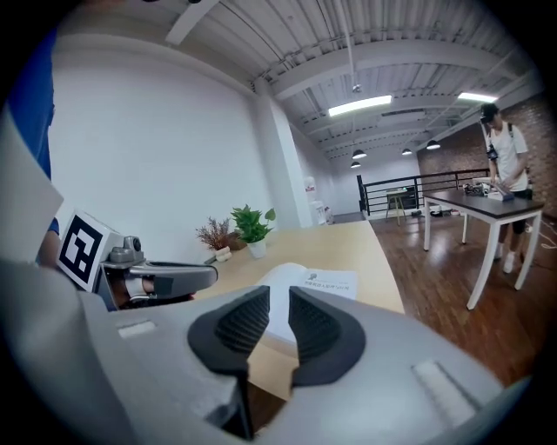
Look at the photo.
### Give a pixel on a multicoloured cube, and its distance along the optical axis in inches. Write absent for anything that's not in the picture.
absent

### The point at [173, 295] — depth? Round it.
about 4 inches

